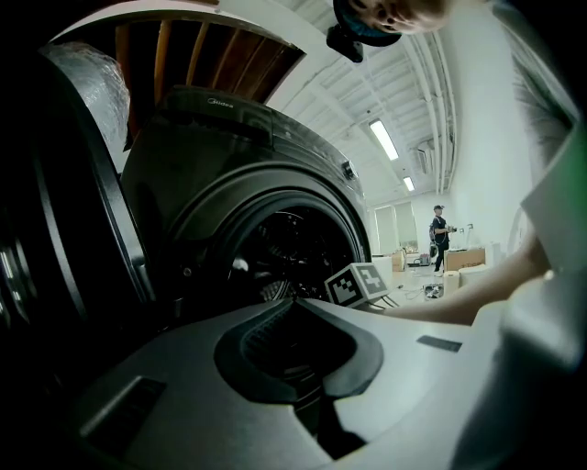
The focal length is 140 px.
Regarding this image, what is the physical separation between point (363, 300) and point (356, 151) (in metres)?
3.272

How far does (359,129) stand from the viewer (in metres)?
1.767

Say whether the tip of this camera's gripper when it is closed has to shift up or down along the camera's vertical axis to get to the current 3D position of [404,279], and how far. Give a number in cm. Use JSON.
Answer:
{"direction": "down", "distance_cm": 106.8}

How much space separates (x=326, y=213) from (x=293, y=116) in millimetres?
2338

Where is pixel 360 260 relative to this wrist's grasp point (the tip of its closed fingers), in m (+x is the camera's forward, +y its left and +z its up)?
(0.260, -0.191, -0.023)

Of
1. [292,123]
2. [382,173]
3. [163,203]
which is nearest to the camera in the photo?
[163,203]

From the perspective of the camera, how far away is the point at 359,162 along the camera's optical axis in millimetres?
2888

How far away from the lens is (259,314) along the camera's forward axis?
0.084m

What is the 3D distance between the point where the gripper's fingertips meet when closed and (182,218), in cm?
14.9

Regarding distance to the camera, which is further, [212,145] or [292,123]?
[292,123]

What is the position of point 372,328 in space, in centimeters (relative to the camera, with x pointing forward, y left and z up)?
(6.2, -4.5, -5.2)

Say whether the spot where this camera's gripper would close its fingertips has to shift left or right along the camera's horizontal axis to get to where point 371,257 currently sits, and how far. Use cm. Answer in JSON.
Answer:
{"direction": "right", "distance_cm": 23.8}

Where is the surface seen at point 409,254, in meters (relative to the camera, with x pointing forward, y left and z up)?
(4.202, -4.362, -0.783)

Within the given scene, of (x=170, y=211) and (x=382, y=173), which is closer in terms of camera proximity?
(x=170, y=211)

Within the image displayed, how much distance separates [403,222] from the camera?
447.9 centimetres

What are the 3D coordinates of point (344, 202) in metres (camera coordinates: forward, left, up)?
(0.341, -0.137, 0.081)

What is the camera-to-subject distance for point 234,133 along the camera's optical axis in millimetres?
179

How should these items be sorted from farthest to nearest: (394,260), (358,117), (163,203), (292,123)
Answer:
(394,260) > (358,117) > (292,123) > (163,203)

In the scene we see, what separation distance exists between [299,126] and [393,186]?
16.570 feet

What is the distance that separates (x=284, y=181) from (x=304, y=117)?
2.376 meters

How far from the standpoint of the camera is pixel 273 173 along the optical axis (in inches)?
8.48

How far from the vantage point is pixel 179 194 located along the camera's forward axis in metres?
0.131

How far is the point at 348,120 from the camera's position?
1634 mm

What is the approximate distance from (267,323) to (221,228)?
0.418 ft

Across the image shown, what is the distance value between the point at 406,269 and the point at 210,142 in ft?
18.354

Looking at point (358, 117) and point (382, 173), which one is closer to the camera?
point (358, 117)

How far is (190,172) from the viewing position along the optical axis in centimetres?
14.0
